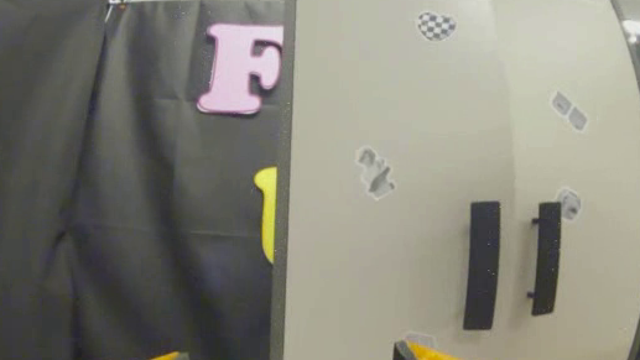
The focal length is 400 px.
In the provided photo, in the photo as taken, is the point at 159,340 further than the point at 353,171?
Yes

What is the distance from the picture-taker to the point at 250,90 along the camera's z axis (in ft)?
3.564

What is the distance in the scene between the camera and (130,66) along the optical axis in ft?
3.399

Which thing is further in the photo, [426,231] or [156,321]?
[156,321]

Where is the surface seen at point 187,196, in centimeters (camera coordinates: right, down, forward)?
(-33.7, 5.0, 97.0)

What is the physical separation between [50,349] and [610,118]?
123.1cm

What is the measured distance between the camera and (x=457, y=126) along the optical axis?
0.465 meters

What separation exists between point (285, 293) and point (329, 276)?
0.061 metres

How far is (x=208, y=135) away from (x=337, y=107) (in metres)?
0.634

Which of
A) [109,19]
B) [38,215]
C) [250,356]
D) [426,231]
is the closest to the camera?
[426,231]

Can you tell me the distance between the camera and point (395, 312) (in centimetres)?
45.1

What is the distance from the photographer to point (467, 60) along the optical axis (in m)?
0.475

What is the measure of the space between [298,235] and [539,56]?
0.442 metres

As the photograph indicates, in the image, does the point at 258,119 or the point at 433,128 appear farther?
the point at 258,119

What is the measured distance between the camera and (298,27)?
20.00 inches

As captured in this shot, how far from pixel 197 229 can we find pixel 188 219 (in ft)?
0.119

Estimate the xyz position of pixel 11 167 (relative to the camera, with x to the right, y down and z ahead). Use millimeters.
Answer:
(-695, -21, 700)

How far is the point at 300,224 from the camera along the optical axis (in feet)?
1.556

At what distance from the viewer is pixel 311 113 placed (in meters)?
0.488

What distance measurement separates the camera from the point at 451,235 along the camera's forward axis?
1.491ft

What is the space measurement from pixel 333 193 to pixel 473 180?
173 millimetres

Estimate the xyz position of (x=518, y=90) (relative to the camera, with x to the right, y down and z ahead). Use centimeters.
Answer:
(27.2, -13.1, 47.8)

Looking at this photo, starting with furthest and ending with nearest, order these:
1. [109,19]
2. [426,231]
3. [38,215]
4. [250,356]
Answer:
[109,19] > [250,356] > [38,215] > [426,231]
